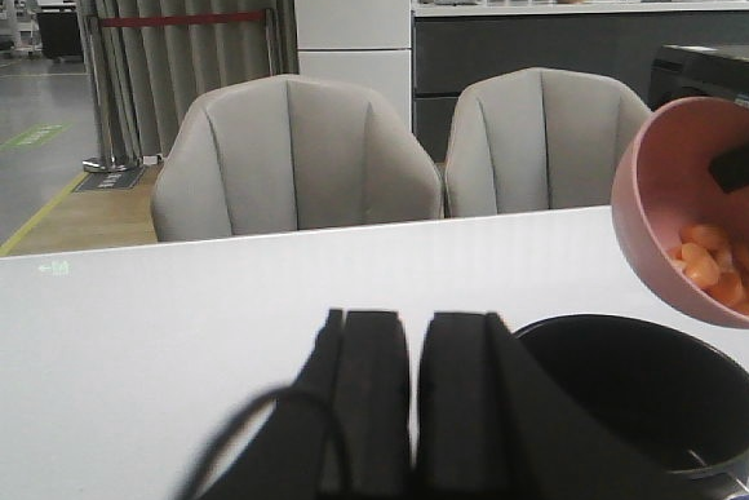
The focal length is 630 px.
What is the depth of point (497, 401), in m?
0.089
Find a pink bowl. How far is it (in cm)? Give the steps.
Position in the image: (664, 191)
Edges: (718, 98), (718, 324)
Size in the image = 324 - 98 = 226 px
Physical size ≈ 13.2 cm
Distance from the camera = focal length × physical size / size in the image = 630 × 13.2 / 226 = 36.8 cm
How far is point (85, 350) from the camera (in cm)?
60.5
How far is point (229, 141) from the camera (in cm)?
104.5
